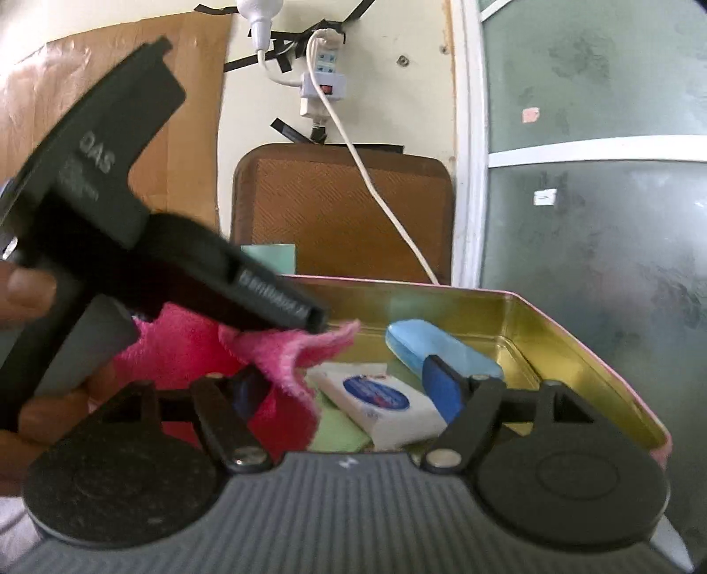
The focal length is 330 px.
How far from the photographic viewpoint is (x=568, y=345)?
0.22m

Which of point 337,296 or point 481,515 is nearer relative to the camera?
point 481,515

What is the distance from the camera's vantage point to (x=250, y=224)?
51.0cm

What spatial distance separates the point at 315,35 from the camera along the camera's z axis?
0.41 m

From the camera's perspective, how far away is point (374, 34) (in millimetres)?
480

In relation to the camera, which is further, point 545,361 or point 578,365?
point 545,361

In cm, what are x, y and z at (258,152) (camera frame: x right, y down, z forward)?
(-14.7, -21.2, 48.8)

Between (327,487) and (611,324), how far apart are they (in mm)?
340

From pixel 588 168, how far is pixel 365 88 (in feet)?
1.31

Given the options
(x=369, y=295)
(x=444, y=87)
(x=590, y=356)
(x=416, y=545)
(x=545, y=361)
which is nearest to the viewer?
(x=416, y=545)

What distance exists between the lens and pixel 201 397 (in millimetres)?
76

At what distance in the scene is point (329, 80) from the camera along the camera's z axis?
1.439ft

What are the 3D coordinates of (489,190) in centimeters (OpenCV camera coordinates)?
(23.5, -15.3, 49.2)

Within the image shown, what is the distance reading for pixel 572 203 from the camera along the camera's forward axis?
1.009 ft

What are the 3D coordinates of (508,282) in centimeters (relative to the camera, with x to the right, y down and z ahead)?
(24.2, -0.1, 45.3)

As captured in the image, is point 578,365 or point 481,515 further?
point 578,365

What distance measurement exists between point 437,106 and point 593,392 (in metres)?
0.55

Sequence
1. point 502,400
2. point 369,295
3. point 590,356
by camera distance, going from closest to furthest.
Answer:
point 502,400, point 590,356, point 369,295

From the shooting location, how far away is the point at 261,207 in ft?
1.66

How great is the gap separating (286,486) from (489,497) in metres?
0.04

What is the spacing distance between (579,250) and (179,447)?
1.291 ft

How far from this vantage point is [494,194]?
1.573 ft

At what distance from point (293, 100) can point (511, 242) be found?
1.396 feet
